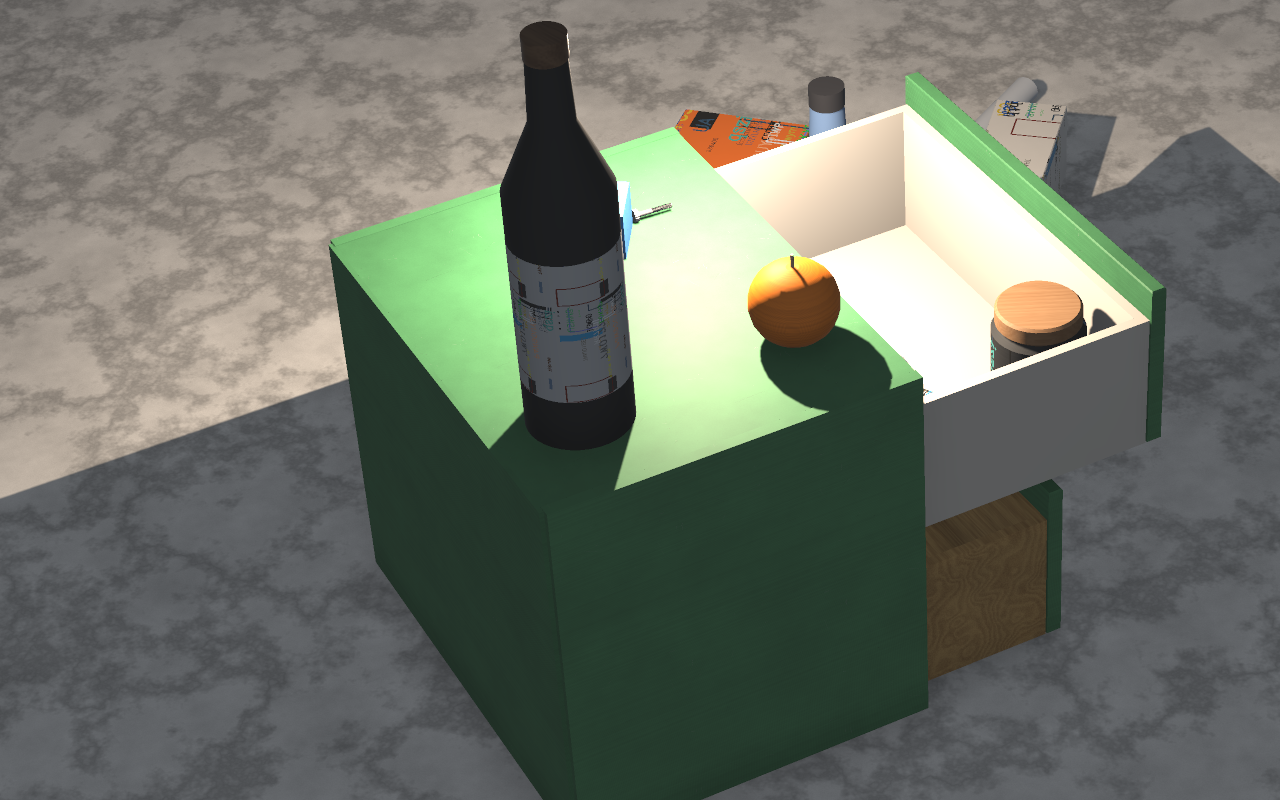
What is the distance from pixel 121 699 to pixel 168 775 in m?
0.097

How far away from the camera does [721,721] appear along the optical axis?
2322 millimetres

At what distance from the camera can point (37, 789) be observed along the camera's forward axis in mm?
2410

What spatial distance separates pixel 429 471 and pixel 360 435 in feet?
0.533

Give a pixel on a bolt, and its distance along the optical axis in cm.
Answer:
(649, 211), 240.5 cm

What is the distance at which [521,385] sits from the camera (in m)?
2.197

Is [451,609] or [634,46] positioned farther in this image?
[634,46]

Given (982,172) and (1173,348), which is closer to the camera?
(982,172)

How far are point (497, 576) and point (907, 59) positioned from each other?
1.028 metres

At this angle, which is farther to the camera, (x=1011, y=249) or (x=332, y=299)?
(x=332, y=299)

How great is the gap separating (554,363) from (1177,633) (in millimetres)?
591

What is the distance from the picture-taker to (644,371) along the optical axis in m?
2.259

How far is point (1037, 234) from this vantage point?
2428 millimetres

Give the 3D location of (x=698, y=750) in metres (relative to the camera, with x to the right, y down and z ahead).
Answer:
(0.042, 0.249, 2.327)

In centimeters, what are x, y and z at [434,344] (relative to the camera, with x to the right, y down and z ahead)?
(-14.4, -3.9, 230.0)

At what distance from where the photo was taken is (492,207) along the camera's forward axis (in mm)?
2433

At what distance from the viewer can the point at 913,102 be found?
8.419 feet

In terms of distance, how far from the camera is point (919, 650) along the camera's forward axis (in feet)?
7.805
